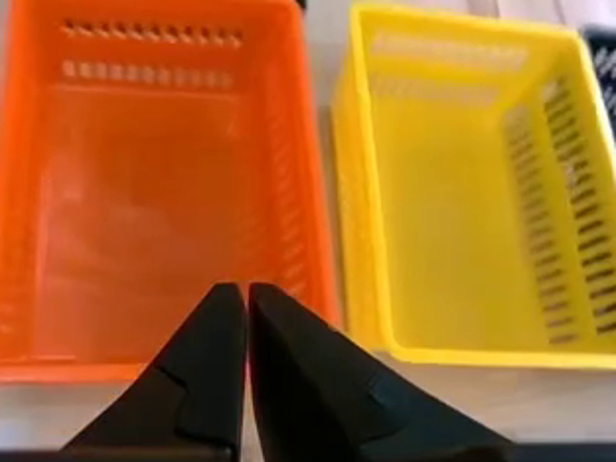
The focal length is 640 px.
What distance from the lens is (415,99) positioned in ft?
1.08

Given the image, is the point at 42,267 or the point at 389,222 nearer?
the point at 42,267

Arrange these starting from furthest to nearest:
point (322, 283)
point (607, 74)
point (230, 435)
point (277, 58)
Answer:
point (607, 74)
point (277, 58)
point (322, 283)
point (230, 435)

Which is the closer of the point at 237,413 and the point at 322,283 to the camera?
the point at 237,413

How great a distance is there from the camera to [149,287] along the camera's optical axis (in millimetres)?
251

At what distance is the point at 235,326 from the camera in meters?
0.09

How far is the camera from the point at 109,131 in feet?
0.89

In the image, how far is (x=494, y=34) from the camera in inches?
11.87

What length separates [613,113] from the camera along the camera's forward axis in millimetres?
369

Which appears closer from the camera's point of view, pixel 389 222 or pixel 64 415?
pixel 64 415

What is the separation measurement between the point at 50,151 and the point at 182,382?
0.714 ft

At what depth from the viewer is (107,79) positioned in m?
0.28

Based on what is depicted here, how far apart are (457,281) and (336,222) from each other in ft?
0.20

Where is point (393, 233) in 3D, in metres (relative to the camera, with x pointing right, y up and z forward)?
(0.038, -0.001, 0.308)

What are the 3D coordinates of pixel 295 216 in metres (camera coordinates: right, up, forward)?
(-0.006, 0.006, 0.242)

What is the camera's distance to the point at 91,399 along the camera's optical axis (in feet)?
0.78

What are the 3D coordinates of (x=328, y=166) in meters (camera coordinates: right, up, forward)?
(0.009, 0.030, 0.308)

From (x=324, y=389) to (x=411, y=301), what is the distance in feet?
0.76

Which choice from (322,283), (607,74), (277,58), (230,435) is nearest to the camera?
(230,435)

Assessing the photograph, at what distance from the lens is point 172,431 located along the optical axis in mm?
60

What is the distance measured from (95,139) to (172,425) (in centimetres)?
22.9

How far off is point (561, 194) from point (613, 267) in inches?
1.68

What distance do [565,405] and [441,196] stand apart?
0.350 ft
